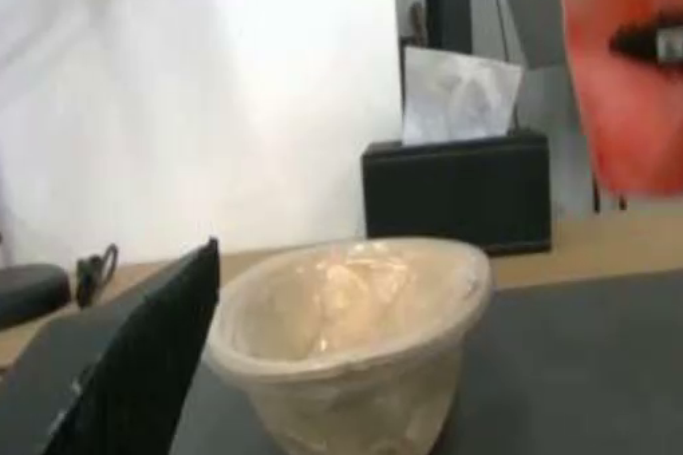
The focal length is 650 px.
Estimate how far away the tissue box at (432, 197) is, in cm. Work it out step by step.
Actual size: about 19.6 cm
Endpoints: (365, 202), (549, 190)
Size in pixels = sqrt((549 - 365)^2 + (202 - 190)^2) = 184 px
Distance from the camera = focal length * actual size / size in pixels = 650 * 19.6 / 184 = 69.2 cm
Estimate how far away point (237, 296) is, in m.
0.373
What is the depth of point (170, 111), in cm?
82.9
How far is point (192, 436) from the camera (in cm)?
40.8
